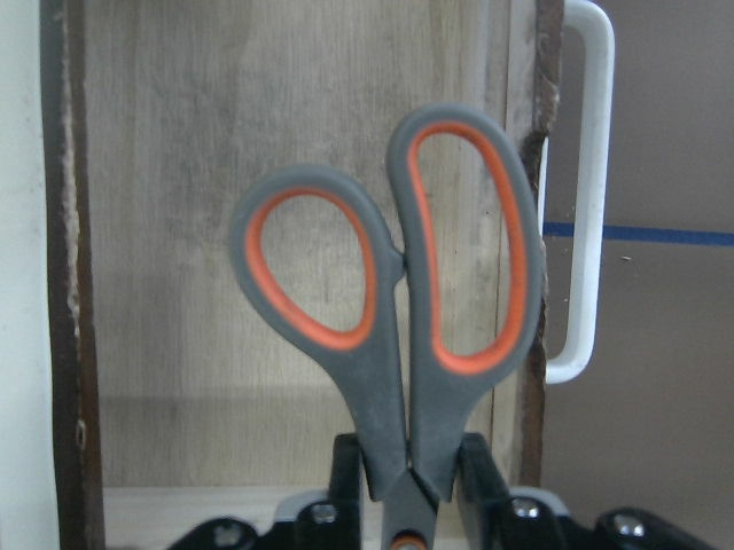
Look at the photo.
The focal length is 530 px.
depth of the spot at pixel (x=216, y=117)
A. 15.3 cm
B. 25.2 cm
B.

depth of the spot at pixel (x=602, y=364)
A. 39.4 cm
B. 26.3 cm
A.

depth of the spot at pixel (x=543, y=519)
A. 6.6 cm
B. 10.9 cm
B.

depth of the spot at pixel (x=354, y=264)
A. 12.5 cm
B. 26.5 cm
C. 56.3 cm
B.

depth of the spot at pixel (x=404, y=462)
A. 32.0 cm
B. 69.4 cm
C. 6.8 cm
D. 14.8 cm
D.

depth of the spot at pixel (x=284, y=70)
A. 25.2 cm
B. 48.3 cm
A.

